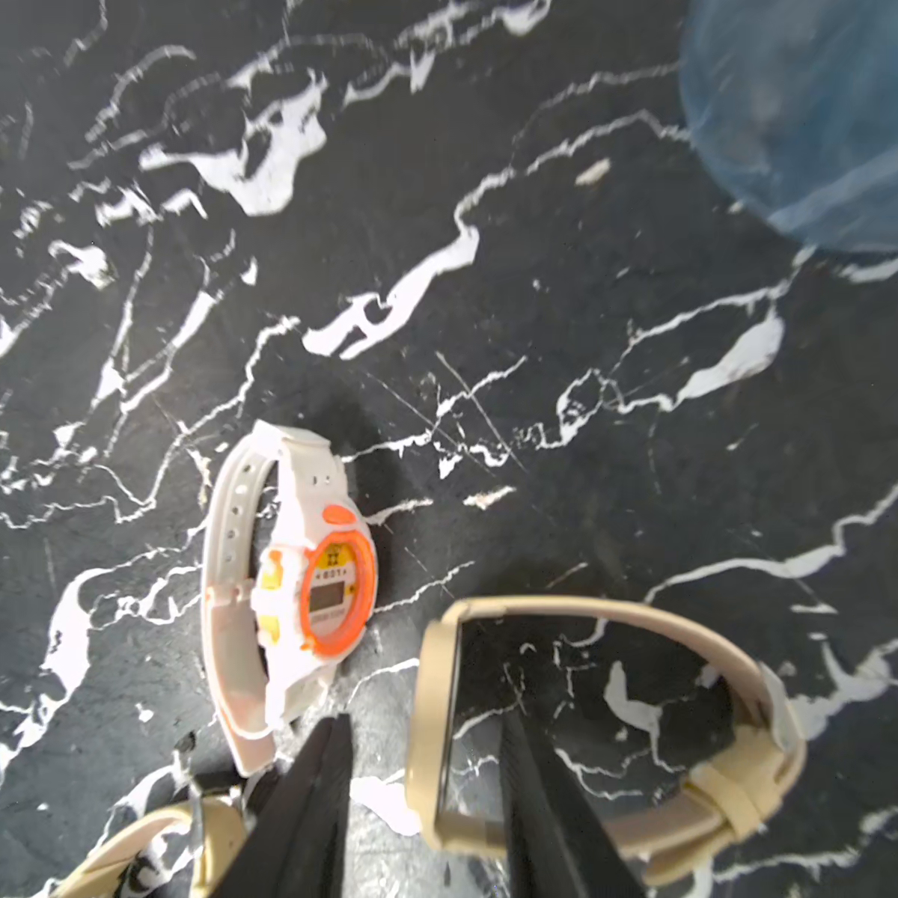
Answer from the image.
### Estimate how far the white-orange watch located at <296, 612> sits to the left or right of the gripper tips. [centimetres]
2.7 cm to the left

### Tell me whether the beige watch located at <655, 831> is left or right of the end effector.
right

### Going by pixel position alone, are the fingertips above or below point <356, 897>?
above

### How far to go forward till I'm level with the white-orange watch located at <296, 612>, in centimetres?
around 1.2 cm

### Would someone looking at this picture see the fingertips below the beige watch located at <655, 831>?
no

